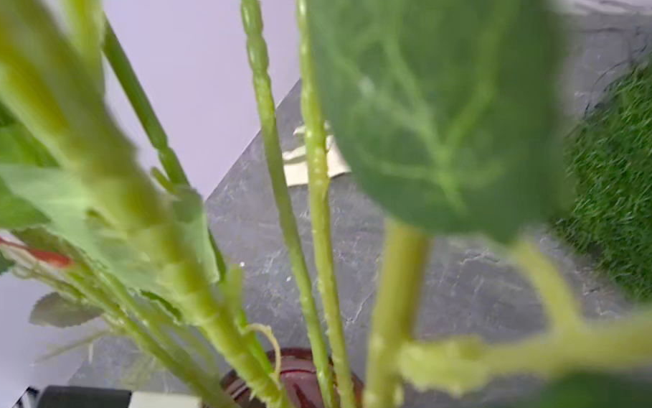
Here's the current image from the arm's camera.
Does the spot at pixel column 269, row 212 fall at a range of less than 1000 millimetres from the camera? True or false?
true

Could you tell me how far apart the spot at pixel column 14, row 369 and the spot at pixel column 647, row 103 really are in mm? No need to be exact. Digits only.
778

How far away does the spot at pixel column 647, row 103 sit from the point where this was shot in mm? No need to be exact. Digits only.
368

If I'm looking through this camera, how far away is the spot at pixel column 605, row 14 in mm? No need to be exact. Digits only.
462

